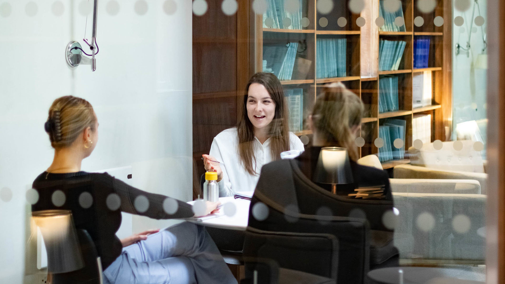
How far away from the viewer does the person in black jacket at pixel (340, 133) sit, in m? about 3.261 metres
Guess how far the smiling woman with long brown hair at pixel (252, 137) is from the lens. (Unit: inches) about 135.5 inches
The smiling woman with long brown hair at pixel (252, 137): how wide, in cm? about 39.1 centimetres
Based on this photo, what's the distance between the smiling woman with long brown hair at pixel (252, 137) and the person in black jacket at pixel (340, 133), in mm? about 459 millimetres
